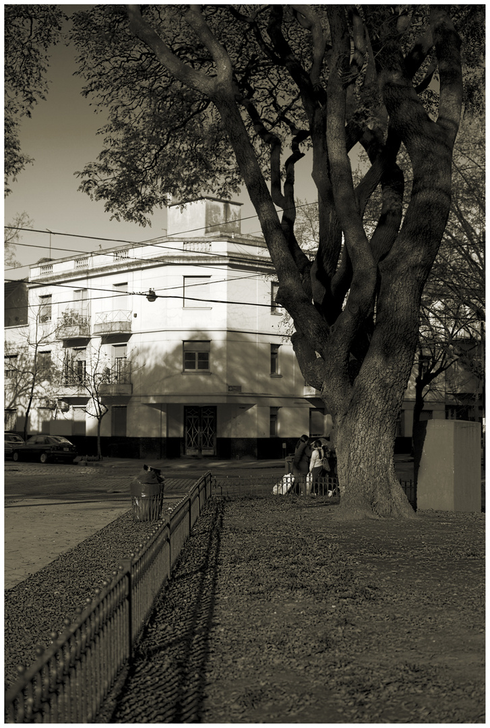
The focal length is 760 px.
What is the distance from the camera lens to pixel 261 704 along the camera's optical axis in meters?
4.69

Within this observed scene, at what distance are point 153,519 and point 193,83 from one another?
7.74 meters

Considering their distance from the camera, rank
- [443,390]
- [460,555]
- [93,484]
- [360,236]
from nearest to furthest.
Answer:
[460,555]
[360,236]
[93,484]
[443,390]

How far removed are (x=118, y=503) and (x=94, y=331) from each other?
25.9 m

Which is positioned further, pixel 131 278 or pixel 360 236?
pixel 131 278

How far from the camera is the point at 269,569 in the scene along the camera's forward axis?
8.52 m

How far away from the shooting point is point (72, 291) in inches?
1796

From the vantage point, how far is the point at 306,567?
855 centimetres

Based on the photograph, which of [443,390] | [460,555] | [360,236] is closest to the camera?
[460,555]

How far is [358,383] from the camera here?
12.5m

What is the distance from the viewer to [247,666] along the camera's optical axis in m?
5.36

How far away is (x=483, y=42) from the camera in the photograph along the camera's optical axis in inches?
581

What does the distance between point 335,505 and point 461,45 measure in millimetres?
8671

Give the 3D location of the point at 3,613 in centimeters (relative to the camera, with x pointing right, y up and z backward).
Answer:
(-210, -217, -662)

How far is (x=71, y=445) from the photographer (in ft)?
125

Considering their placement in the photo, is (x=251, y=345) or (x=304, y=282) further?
(x=251, y=345)

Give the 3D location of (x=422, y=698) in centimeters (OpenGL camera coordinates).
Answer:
(108, -203, -462)

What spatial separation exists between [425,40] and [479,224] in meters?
8.94

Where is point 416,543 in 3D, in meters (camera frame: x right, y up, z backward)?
(2.28, -2.38, -10.10)

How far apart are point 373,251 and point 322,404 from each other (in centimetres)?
2955

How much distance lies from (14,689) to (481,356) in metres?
24.0

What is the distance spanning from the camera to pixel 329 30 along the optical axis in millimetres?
14031

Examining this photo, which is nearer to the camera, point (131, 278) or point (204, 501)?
point (204, 501)
